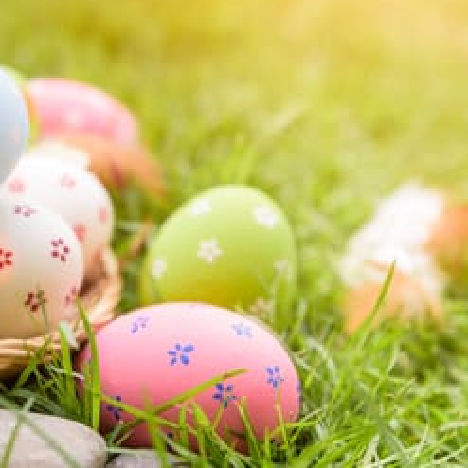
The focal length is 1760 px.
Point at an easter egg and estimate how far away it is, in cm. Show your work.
Pixel: (190, 374)
Edge pixels: (78, 360), (298, 385)
Span in the image = sqrt((298 - 78)^2 + (385 - 360)^2) = 221 px
Physical span: about 5.8 cm
Depth = focal length * physical span / span in the image = 1760 * 5.8 / 221 = 46.2 cm
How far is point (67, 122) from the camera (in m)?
0.619
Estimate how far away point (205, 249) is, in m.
0.525
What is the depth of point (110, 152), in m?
0.611
